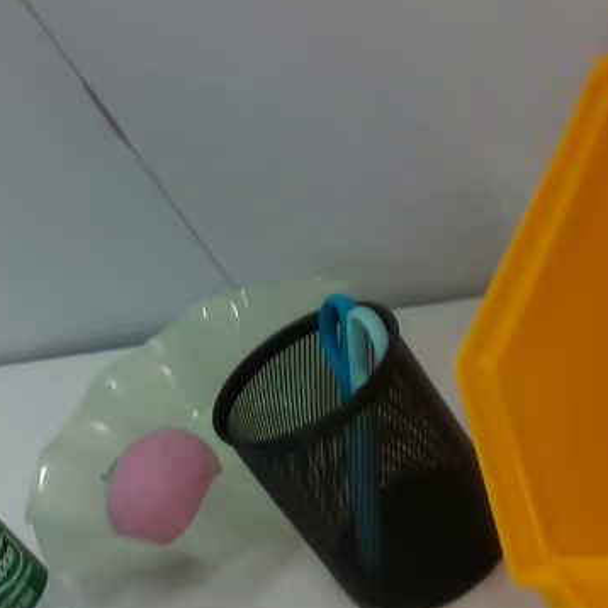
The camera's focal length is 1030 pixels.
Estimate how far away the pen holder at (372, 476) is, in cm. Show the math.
Physical size ~ 12.7 cm
Opposite edges: (278, 332), (445, 602)
Apparent size = sqrt((445 - 278)**2 + (602 - 332)**2) = 317 px
Depth = focal length * physical size / apparent size = 1030 * 12.7 / 317 = 41.3 cm
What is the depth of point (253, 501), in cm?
48.7
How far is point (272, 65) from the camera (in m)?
0.539
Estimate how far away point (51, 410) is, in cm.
81.4
